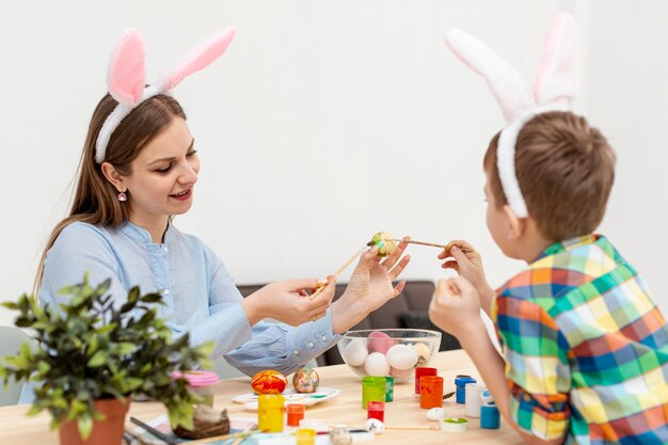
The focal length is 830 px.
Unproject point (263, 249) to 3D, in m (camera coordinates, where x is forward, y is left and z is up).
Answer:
(3.20, 0.27, -0.10)

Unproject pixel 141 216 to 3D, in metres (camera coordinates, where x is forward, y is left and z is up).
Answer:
(2.01, 0.47, 0.02)

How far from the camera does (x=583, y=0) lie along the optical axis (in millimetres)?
4250

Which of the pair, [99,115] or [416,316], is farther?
[416,316]

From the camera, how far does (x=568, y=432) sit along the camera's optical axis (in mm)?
1254

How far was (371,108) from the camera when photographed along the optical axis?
3.50 metres

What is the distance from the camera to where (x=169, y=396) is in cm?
112

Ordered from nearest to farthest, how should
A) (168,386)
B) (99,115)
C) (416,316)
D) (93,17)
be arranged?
1. (168,386)
2. (99,115)
3. (93,17)
4. (416,316)

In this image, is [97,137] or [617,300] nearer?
[617,300]

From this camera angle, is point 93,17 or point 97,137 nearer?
point 97,137

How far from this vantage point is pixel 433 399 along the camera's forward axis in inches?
63.3

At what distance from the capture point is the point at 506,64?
1432 millimetres

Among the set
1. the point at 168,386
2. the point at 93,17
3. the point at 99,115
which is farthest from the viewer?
the point at 93,17

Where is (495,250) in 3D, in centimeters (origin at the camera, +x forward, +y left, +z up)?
(398, -78, -13)

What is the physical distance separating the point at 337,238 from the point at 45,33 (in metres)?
1.38

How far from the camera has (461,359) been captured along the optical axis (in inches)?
86.2

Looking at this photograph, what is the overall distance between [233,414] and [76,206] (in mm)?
762

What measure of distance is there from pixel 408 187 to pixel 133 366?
259 centimetres

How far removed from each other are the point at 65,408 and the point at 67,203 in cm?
176

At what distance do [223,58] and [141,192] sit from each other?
1.23 metres

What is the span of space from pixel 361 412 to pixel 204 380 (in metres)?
0.33

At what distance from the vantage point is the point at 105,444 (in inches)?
46.3

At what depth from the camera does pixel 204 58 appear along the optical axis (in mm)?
1860
